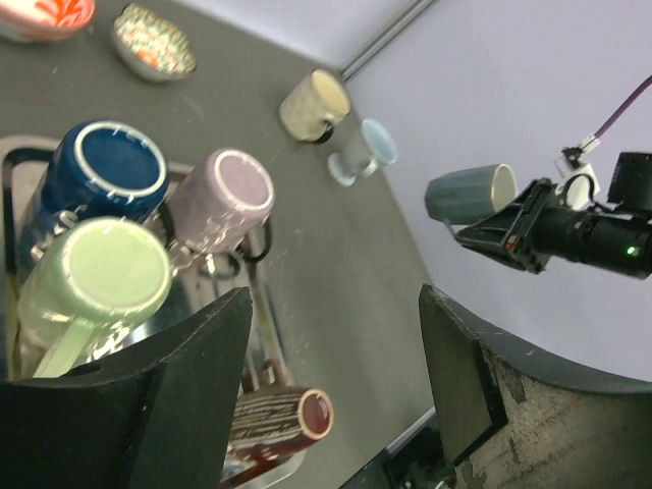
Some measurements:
Q: If a curtain were drawn across the photo starting from the right edge, would the green mug at pixel <98, 280> be hidden before the centre is?
A: No
Q: From the camera's view, does putting your hand on the left side of the brown mug at pixel <290, 418> and pushing move the brown mug at pixel <290, 418> toward the green mug at pixel <98, 280>?
A: No
